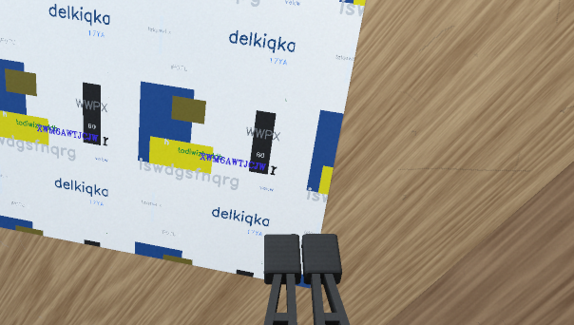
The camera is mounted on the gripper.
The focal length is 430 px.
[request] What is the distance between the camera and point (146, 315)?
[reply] Approximately 11.0 inches.
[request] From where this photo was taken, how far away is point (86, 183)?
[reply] Approximately 10.1 inches.
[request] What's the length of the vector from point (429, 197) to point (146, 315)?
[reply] Approximately 7.6 inches.
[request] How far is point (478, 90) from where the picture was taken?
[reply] Approximately 8.6 inches.
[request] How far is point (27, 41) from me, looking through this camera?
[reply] Approximately 9.3 inches.
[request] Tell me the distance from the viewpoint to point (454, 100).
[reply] Approximately 8.7 inches.
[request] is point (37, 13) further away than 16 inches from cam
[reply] No.
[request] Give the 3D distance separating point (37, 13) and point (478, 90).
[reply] Approximately 9.2 inches.
